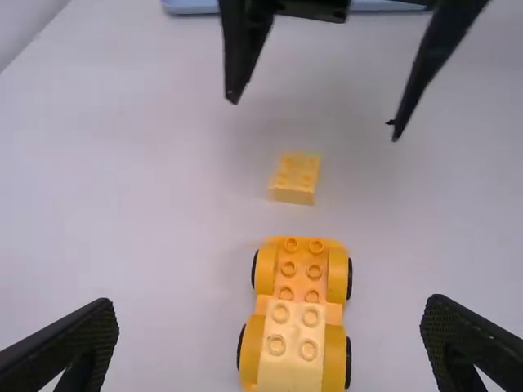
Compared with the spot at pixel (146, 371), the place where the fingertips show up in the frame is higher.
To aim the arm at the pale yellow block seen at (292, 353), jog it 1.1cm to the right and 6.7cm down.
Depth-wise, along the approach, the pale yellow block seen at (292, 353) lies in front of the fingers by 3.9cm.
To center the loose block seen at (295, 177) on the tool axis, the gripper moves 2.0cm to the right and 2.2cm down.
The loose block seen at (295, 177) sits 16.4cm from the gripper's fingertips.
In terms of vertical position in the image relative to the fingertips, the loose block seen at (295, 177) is further up.
